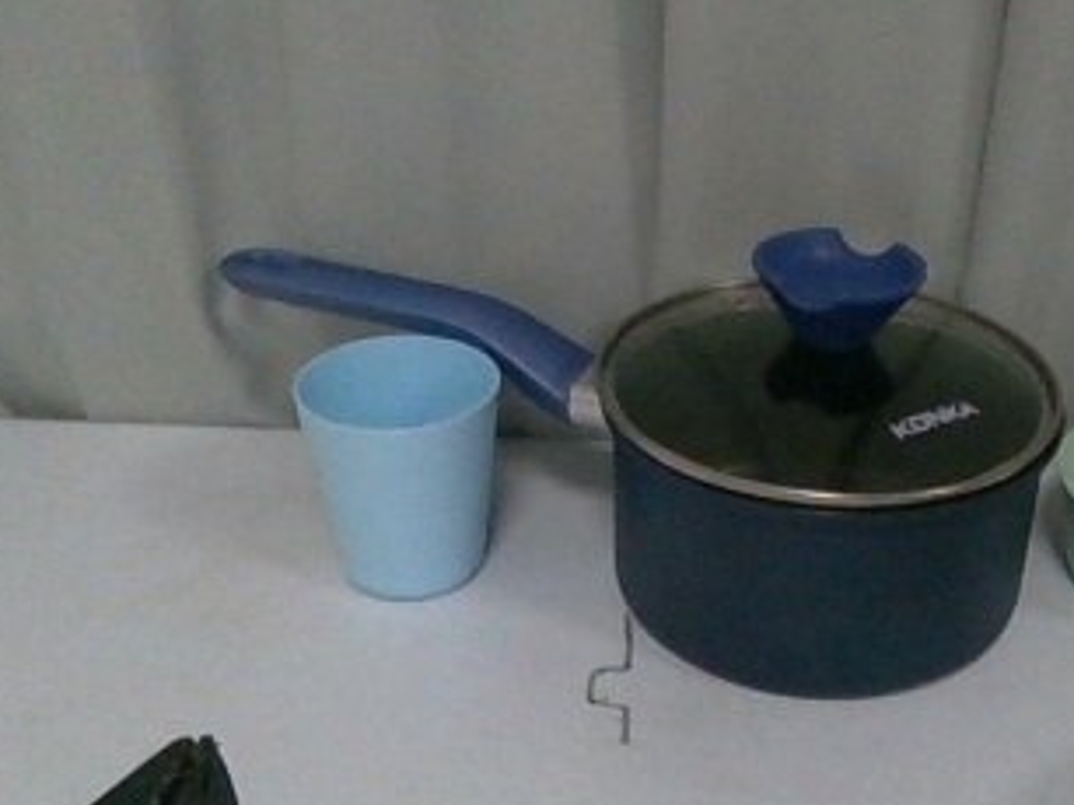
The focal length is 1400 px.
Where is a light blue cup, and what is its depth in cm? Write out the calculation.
Location: (393, 526)
Endpoints: (397, 337), (397, 596)
Apparent size = 596 - 337 = 259 px
True size ~ 10.3 cm
Distance from the camera = focal length * true size / apparent size = 1400 * 10.3 / 259 = 55.7 cm
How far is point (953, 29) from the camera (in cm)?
51.9
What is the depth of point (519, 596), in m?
0.555
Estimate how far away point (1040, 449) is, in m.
0.483
